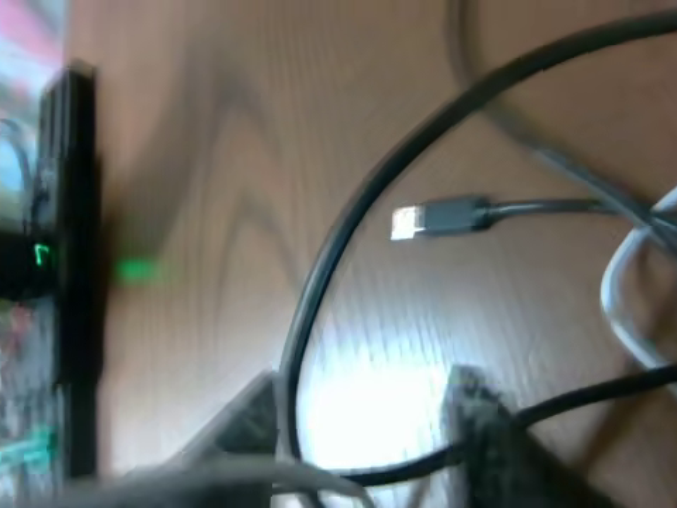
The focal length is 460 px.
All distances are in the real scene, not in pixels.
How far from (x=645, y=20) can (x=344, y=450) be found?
211 mm

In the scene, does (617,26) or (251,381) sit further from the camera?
(251,381)

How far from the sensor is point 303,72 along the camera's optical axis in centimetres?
26.9

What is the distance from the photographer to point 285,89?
0.276m

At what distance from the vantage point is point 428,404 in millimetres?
186

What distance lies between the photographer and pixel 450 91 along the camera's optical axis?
8.14 inches

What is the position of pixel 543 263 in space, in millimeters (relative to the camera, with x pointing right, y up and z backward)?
(77, -3, -169)

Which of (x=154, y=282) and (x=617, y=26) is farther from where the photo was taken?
(x=154, y=282)

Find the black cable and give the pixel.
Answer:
(329, 267)

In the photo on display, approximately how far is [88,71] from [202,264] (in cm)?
29.8

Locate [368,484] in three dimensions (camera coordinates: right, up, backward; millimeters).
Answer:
(13, -99, -195)

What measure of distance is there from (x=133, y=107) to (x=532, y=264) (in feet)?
1.156

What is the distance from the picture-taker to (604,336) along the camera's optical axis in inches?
5.98

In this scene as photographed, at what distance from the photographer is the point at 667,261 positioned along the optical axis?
145 millimetres

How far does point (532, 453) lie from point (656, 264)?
120mm

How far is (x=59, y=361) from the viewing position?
33.2 centimetres

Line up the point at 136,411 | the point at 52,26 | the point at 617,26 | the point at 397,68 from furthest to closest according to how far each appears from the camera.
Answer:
the point at 52,26 > the point at 136,411 > the point at 397,68 > the point at 617,26

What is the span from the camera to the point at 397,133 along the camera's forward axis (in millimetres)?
221
